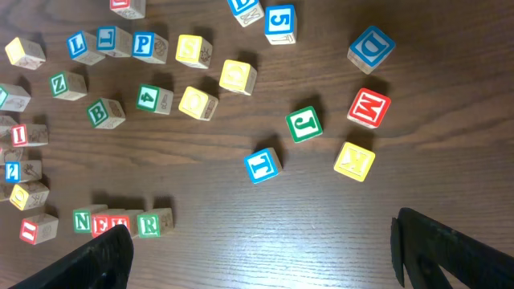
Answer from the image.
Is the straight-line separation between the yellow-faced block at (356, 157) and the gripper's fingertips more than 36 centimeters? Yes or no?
no
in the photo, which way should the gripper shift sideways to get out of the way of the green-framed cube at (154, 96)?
right
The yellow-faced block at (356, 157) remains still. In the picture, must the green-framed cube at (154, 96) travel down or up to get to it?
down
